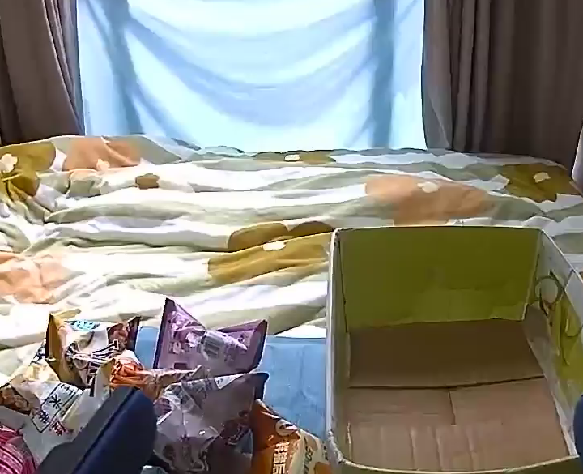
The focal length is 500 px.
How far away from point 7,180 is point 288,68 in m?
0.944

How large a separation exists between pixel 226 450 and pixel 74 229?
959 mm

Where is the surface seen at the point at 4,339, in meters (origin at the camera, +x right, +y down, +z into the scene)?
(-0.577, 0.194, 0.859)

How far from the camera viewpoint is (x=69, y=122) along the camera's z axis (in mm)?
1555

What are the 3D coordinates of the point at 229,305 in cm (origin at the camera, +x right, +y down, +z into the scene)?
(-11.1, 11.9, 87.6)

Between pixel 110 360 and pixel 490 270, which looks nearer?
pixel 110 360

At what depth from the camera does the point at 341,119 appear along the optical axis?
65.04 inches

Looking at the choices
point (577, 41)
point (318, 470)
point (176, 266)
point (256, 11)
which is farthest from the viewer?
point (256, 11)

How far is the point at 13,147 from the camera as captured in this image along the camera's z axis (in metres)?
1.317

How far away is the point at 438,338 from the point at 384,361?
0.240ft

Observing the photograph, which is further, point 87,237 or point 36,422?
point 87,237

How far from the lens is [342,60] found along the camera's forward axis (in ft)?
5.122

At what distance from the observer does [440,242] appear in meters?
0.536

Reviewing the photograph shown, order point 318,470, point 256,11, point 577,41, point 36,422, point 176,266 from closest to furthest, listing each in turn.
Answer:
point 318,470 → point 36,422 → point 176,266 → point 577,41 → point 256,11

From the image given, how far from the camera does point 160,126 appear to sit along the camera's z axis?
5.575 feet

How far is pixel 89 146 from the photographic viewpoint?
140.0 cm

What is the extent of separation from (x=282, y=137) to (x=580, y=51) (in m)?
1.012

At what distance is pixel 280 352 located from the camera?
1.779 ft

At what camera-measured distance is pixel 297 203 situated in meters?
1.155

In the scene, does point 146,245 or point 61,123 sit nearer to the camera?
point 146,245

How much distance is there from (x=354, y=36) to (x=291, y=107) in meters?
0.314

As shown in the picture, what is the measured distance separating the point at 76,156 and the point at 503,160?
4.128 ft

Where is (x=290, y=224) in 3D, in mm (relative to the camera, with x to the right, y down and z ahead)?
(-3, -28, 1090)
